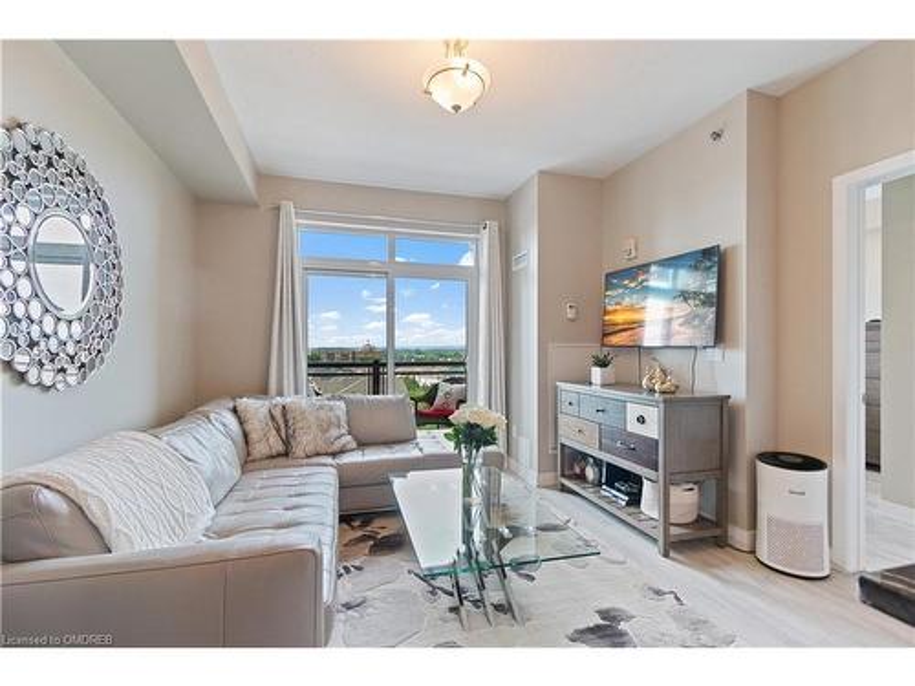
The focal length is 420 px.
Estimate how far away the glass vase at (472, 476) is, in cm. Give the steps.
Edge pixels: (472, 448), (470, 504)
Physical size ≈ 29.3 cm
Apparent size = √((472 - 470)² + (504 - 448)²) = 56 px
Distance from the camera = focal length · physical size / apparent size = 420 · 29.3 / 56 = 219.8 cm
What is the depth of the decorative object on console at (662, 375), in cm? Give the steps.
Edge pixels: (641, 384), (679, 384)
Physical size ≈ 24.3 cm
Apparent size = 679 - 641 = 38 px
Distance from the camera = focal length · physical size / apparent size = 420 · 24.3 / 38 = 268.6 cm
